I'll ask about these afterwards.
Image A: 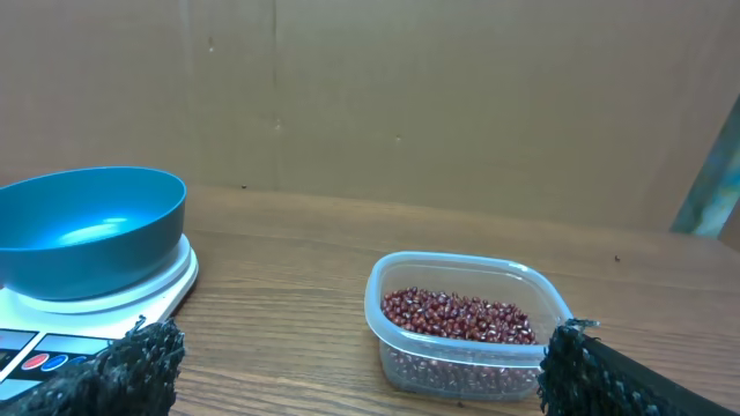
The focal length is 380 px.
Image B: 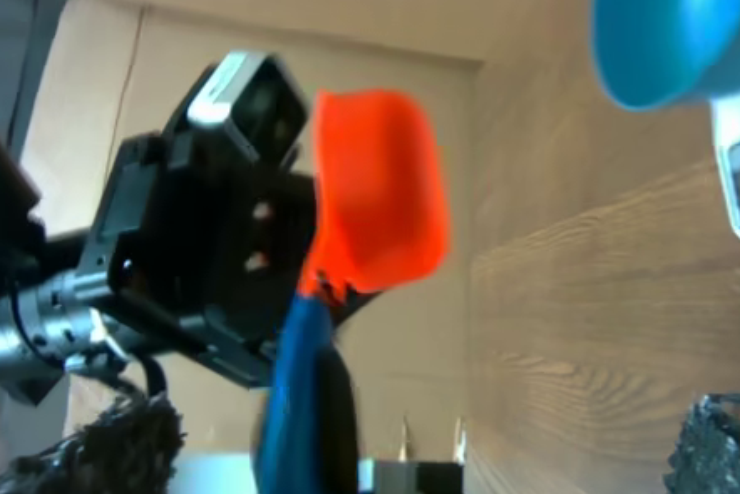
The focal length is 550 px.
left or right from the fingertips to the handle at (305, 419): left
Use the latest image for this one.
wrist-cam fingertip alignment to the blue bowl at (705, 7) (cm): right 17.2; up 5.7
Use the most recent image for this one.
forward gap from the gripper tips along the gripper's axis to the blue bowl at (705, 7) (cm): 30.2
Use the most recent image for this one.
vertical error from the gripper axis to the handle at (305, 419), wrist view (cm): up 1.2
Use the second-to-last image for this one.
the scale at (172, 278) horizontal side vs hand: left
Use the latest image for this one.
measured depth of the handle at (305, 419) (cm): 8.0
